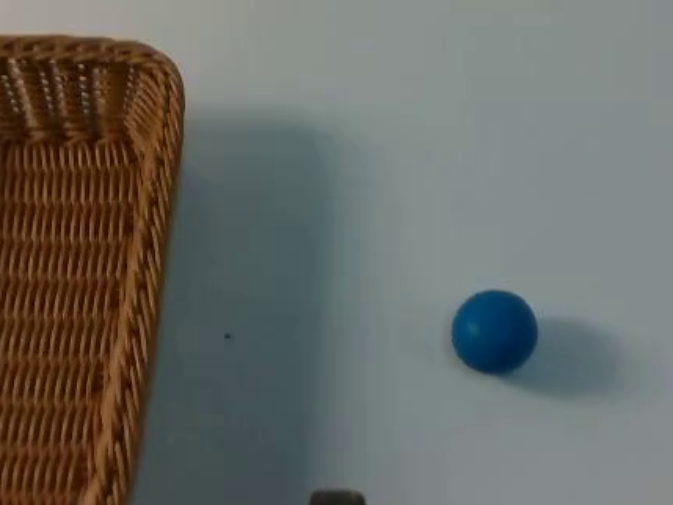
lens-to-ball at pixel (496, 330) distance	47.9 centimeters
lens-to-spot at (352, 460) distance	48.9 centimeters
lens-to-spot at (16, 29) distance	63.7 centimeters
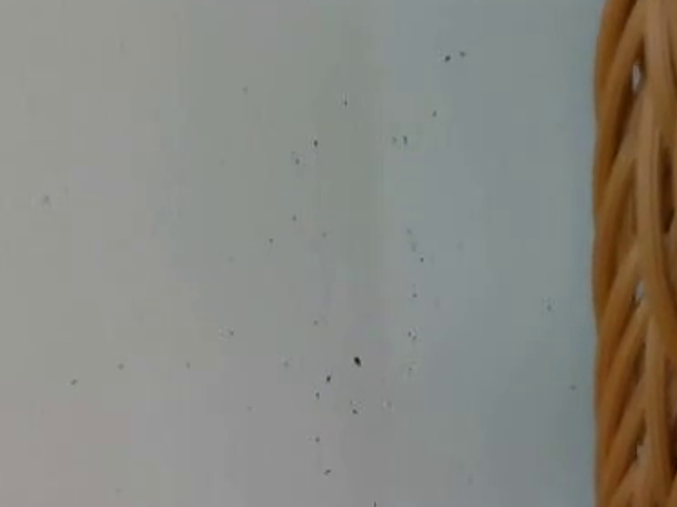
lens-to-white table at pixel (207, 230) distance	23.6 centimeters
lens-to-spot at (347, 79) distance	24.8 centimeters
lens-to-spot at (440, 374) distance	27.3 centimeters
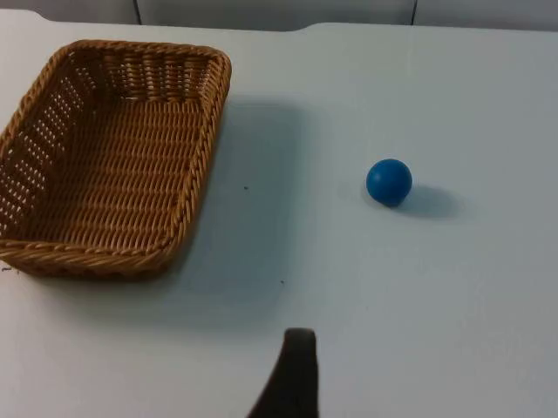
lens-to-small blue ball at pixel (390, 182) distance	49.4 centimeters
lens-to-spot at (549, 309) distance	44.1 centimeters
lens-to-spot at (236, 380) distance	40.9 centimeters
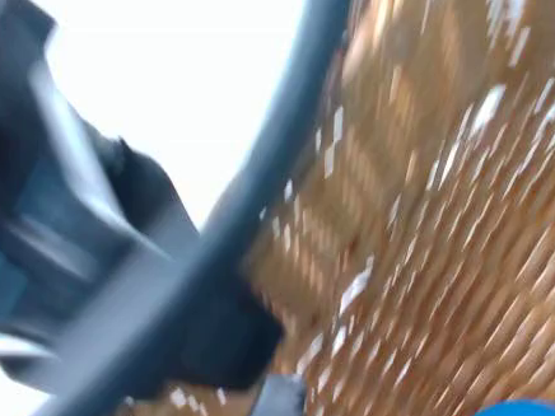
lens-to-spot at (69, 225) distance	16.6 centimeters
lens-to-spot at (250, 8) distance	45.3 centimeters
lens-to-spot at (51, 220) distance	16.5 centimeters
